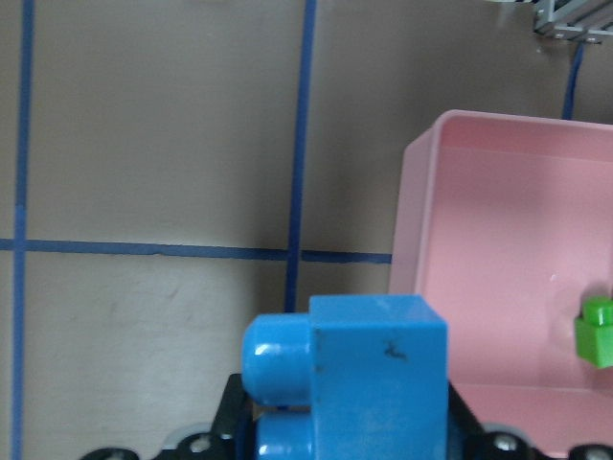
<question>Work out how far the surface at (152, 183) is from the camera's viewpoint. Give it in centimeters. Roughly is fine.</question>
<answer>40 centimeters.</answer>
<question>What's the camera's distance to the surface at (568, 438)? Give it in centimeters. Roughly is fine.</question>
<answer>34 centimeters.</answer>
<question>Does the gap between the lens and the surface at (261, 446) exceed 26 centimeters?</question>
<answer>No.</answer>
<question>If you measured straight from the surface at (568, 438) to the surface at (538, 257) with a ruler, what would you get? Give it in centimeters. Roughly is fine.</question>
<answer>16 centimeters.</answer>
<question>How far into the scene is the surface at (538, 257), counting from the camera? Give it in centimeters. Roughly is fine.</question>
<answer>42 centimeters.</answer>
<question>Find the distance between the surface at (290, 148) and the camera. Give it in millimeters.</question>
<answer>403 millimeters.</answer>
